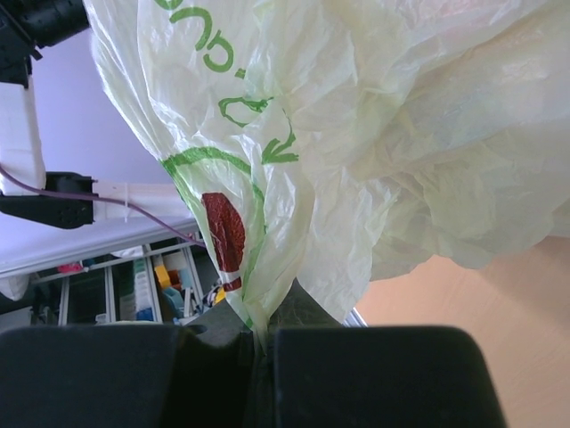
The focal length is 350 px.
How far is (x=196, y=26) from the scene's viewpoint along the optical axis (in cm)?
8.7

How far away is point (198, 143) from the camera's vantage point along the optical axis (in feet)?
0.29

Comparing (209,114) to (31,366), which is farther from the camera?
(209,114)

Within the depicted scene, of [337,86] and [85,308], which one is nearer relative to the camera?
[337,86]

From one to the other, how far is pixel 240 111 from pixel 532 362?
0.926 feet

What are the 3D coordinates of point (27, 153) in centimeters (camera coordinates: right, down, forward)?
(-38.2, -9.2, 51.2)

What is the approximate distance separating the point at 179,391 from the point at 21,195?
2.112ft

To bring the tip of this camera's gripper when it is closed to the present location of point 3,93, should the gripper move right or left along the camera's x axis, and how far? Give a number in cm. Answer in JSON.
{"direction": "left", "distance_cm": 36.0}

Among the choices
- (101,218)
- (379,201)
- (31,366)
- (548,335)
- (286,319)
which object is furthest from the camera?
(101,218)

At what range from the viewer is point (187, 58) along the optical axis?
0.09 m

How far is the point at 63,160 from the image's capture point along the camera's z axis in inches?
34.35

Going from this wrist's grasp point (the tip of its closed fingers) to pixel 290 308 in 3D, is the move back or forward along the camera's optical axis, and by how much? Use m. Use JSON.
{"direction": "back", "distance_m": 0.060}

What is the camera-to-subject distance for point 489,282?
0.887 ft

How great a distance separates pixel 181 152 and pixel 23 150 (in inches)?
21.90

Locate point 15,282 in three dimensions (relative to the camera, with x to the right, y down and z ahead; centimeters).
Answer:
(-182.1, 44.0, 233.6)

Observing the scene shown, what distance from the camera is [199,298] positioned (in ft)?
9.16

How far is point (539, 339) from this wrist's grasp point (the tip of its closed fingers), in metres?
0.21

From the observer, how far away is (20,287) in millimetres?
2398

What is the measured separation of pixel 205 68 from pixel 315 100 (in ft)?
0.10

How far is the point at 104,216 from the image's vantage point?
2.065 feet

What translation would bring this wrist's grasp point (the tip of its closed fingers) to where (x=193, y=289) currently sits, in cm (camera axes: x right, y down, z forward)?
(-74.8, 56.8, 269.4)

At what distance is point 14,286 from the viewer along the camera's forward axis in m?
2.34

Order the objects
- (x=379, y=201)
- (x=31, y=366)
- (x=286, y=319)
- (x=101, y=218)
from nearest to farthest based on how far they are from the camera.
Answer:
(x=31, y=366)
(x=286, y=319)
(x=379, y=201)
(x=101, y=218)

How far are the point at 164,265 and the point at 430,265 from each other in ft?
9.62

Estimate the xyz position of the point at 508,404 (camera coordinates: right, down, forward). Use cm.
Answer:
(17.9, 15.2, 28.1)

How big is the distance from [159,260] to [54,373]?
10.404ft

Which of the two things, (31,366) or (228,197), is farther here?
(228,197)
